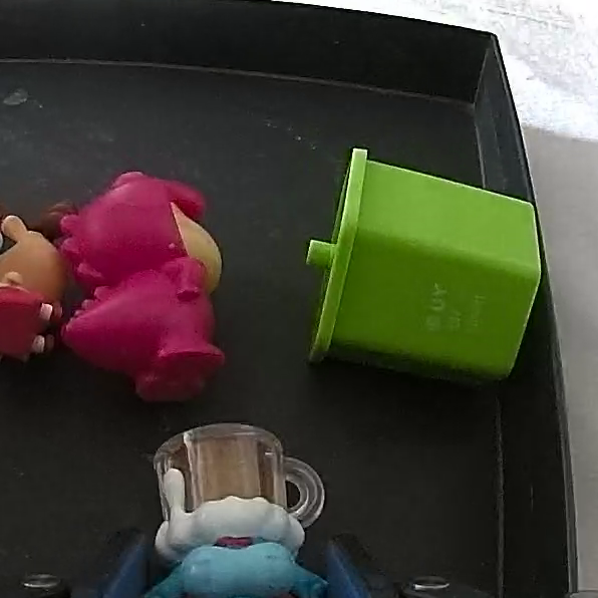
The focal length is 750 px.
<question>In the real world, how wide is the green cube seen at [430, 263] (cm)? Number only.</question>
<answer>5.5</answer>
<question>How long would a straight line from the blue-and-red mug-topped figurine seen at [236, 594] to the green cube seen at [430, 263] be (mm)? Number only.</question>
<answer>86</answer>
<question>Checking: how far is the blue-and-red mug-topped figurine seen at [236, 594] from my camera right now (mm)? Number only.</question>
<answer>121</answer>
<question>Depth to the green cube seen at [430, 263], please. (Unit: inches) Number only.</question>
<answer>6.4</answer>
